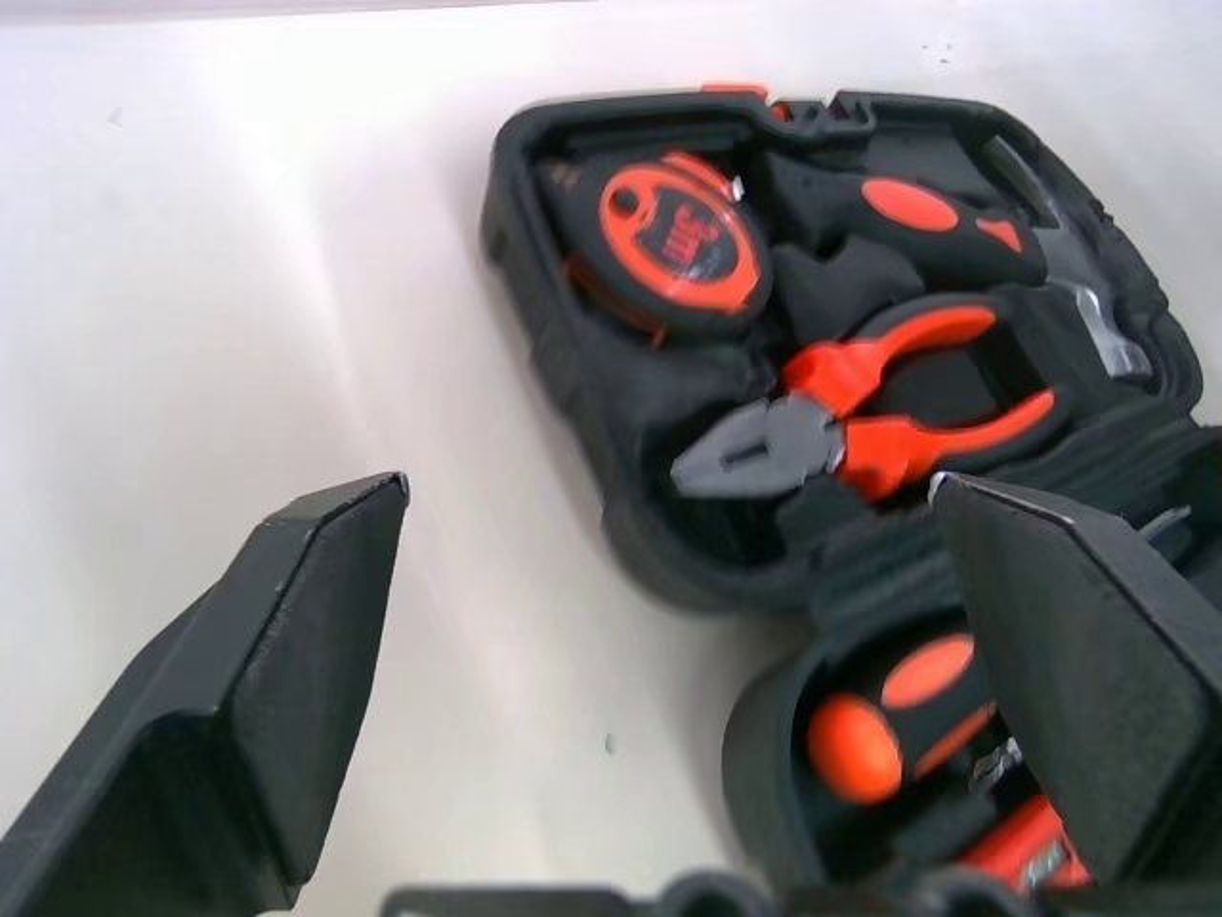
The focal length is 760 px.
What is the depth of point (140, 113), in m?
0.19
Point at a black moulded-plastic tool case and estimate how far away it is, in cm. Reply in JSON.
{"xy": [634, 400], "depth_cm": 17.4}
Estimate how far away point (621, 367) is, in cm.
17.8
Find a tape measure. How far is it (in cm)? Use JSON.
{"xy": [663, 243], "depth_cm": 19.1}
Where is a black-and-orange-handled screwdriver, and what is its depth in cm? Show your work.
Location: (913, 705)
Edges: (866, 663), (935, 767)
Size in pixels = sqrt((935 - 866)**2 + (767 - 663)**2) = 125 px
Real size ~ 2.7 cm
Distance from the camera = focal length * real size / size in pixels = 760 * 2.7 / 125 = 16.4 cm
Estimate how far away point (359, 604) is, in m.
0.08
